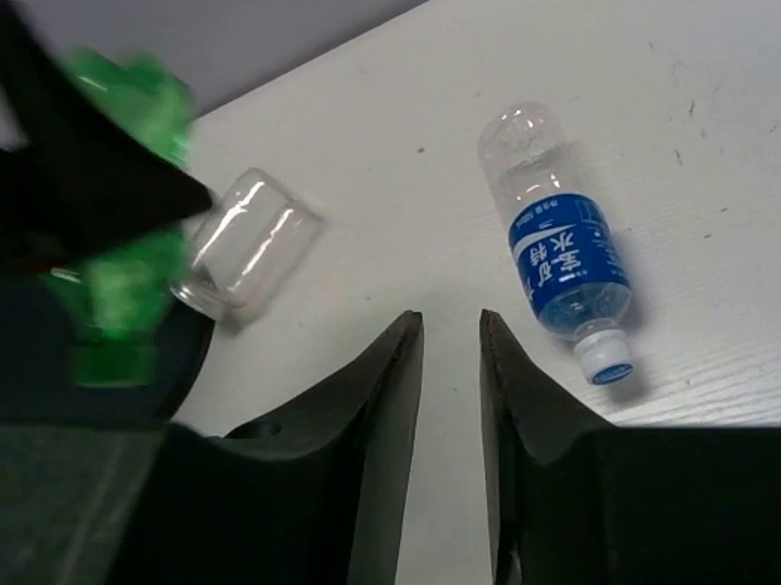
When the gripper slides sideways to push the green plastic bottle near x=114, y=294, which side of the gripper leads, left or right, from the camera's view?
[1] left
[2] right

1

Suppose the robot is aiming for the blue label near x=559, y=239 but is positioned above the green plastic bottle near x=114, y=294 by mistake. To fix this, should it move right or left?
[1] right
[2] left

1

